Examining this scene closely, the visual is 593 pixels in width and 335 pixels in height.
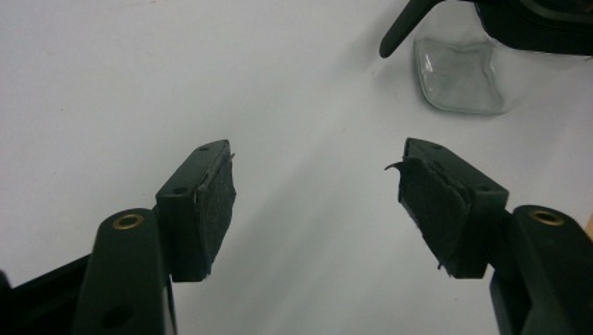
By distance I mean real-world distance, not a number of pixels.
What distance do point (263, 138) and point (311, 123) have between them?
34 millimetres

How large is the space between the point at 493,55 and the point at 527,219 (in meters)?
0.23

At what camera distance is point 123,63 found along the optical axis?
0.20 metres

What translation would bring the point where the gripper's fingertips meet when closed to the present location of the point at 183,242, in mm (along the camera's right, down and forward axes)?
(-33, 23, -31)

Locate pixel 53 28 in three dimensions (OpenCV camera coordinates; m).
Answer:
(-0.159, -0.091, 0.197)

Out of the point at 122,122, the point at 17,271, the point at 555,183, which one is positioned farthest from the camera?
the point at 555,183

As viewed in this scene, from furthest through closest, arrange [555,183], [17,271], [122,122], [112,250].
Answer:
[555,183] → [122,122] → [17,271] → [112,250]

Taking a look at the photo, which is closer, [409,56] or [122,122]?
[122,122]

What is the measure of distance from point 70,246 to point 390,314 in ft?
0.56

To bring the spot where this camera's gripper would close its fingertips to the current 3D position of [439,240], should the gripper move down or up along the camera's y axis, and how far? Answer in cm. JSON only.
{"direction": "down", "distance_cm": 2.5}

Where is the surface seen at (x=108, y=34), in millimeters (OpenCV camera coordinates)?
(-126, -90, 202)

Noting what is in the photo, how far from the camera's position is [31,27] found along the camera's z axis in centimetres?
19.5

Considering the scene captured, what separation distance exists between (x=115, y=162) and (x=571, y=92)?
1.116 feet

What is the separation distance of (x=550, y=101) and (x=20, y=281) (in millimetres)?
364

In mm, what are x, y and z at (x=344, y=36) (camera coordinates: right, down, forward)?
(37, -100, 231)

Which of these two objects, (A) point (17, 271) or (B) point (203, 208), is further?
(A) point (17, 271)

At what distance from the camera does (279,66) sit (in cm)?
21.2

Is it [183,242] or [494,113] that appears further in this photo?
[494,113]

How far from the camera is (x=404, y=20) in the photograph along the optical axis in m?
0.19

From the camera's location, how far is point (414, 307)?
16.8cm

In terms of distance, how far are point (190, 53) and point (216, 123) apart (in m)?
0.06

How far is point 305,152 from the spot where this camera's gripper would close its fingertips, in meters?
0.09

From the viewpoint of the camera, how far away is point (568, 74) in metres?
0.25

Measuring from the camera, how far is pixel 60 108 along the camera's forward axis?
179 mm

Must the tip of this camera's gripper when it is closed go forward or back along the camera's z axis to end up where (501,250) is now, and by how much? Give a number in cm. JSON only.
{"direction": "back", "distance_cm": 3.5}

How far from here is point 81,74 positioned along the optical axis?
0.19 m

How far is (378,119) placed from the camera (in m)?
0.21
